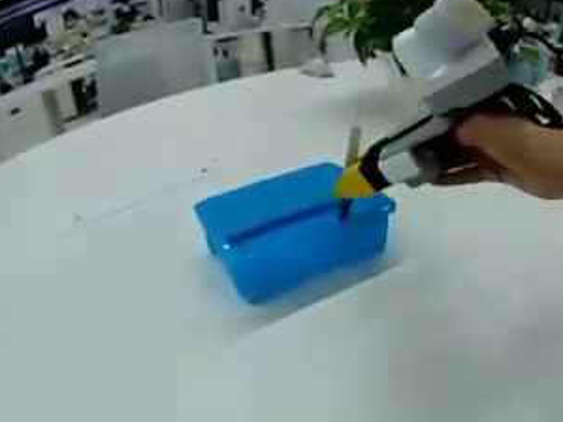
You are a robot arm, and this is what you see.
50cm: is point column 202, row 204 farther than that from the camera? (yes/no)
No
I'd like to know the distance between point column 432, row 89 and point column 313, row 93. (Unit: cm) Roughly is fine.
Around 70cm, point to point.
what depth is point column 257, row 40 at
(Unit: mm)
Roughly 3433mm.
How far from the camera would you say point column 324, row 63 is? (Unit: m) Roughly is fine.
I'd estimate 1.07m.
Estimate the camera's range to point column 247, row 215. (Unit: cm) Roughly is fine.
43cm, roughly.
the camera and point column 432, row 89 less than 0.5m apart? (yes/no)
Yes
